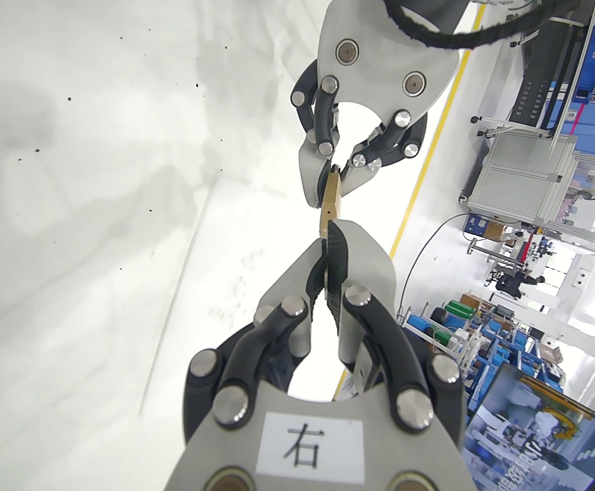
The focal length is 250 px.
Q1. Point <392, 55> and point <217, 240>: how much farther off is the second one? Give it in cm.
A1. Roughly 14 cm

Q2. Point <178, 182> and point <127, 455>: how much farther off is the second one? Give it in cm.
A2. Roughly 7 cm

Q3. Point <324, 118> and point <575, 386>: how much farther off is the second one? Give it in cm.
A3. Roughly 383 cm

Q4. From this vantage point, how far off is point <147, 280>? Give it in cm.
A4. Roughly 24 cm

